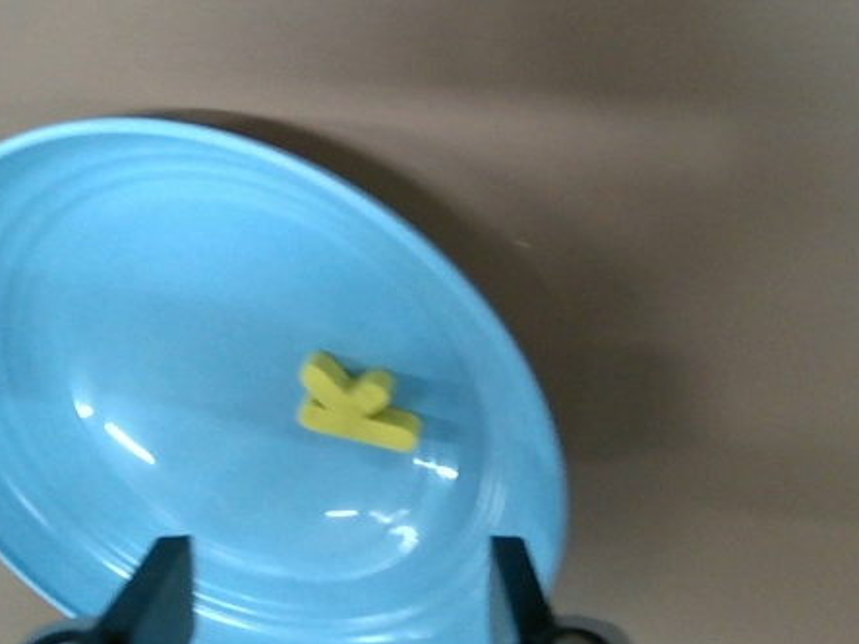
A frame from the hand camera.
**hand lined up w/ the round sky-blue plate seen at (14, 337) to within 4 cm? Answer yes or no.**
No.

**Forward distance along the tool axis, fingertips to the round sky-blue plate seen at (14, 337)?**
6.3 cm forward.

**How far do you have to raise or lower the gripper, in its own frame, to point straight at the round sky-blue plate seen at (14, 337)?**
4.2 cm up.

